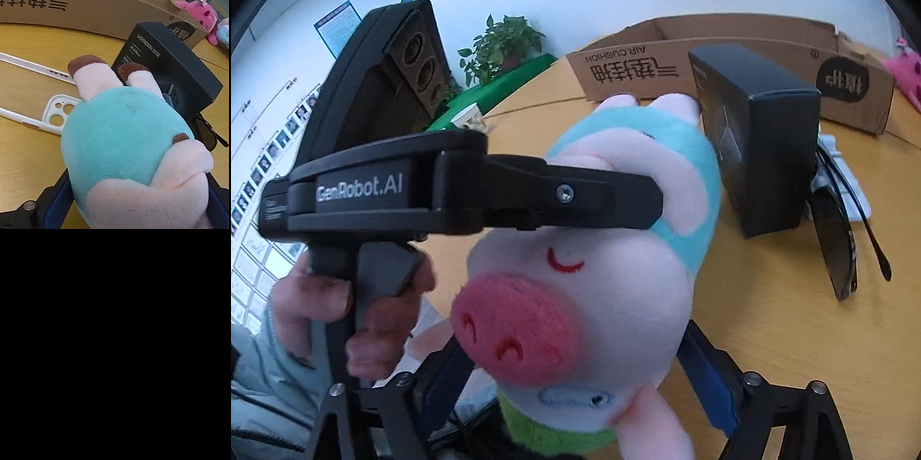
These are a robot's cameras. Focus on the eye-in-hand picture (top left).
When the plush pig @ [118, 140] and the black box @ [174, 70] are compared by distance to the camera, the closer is the plush pig.
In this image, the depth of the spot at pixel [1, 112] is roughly 156 millimeters.
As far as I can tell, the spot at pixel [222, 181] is 226 millimeters from the camera.
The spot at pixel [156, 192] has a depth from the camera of 72 millimeters.
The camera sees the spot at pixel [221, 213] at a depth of 65 millimeters.
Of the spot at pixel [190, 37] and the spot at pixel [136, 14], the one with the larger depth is the spot at pixel [190, 37].
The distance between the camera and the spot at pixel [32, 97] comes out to 181 millimeters.
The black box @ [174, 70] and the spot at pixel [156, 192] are 114 millimeters apart.
